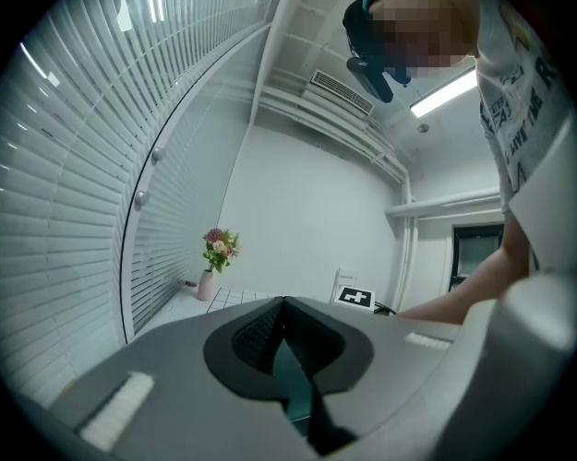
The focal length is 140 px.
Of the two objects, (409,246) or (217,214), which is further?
(409,246)

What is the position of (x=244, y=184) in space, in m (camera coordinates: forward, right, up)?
(1.581, -0.529, 0.549)

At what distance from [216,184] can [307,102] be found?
154.1 cm

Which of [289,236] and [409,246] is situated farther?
[409,246]

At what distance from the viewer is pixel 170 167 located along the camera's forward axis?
322 millimetres

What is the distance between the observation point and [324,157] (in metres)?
2.038

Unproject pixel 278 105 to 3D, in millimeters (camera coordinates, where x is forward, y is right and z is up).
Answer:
(1434, -122, 1614)

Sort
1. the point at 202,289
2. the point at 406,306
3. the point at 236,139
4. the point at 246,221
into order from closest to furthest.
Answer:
the point at 202,289, the point at 236,139, the point at 246,221, the point at 406,306

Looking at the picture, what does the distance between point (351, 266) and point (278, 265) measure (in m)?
1.213

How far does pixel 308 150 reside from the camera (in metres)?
1.945

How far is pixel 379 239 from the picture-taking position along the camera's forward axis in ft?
7.838

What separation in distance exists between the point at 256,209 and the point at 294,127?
4.829ft

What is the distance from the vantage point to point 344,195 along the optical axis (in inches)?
83.50

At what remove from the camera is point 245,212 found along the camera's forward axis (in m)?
1.565

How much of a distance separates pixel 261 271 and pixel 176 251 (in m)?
1.189

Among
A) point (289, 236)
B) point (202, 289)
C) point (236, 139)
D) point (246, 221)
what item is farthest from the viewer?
point (289, 236)

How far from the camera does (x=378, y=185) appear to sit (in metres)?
2.485

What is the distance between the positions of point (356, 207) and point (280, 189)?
4.406 ft

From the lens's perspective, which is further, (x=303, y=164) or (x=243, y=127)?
(x=303, y=164)

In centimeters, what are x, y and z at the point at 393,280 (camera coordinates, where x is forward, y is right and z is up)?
(240.7, 217.0, -103.8)

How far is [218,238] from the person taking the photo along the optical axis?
45.6 cm

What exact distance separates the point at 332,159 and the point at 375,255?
6.081 feet

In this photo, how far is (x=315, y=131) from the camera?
2026 millimetres
